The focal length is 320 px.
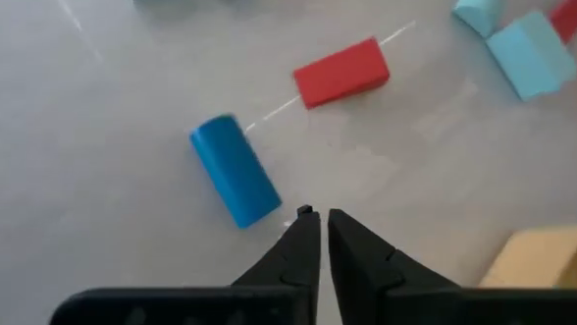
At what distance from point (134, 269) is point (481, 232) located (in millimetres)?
227

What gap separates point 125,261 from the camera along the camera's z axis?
0.172m

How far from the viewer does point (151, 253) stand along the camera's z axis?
0.175 metres

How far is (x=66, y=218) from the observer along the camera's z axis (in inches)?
6.64

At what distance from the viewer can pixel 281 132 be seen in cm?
19.9

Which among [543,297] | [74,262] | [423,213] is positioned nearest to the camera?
[543,297]

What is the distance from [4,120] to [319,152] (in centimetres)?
17.3

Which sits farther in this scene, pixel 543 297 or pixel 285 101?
pixel 285 101

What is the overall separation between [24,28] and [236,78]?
0.116 m

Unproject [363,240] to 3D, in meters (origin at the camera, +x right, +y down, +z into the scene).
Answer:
(0.019, 0.020, 0.080)

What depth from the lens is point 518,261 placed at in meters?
0.200

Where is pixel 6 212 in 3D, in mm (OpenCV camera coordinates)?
(-144, 26, 164)

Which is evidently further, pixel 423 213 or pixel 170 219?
pixel 423 213

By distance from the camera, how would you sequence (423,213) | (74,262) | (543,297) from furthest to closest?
(423,213), (74,262), (543,297)

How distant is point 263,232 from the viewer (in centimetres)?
18.9

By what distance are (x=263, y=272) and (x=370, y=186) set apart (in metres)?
0.156

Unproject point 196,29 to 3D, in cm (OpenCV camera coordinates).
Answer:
(-5.6, -8.1, 19.7)

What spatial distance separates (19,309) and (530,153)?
342mm

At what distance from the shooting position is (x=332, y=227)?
9.3 centimetres

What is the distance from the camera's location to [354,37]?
221 mm

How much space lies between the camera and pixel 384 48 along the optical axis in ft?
0.738

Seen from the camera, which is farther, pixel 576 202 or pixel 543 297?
pixel 576 202
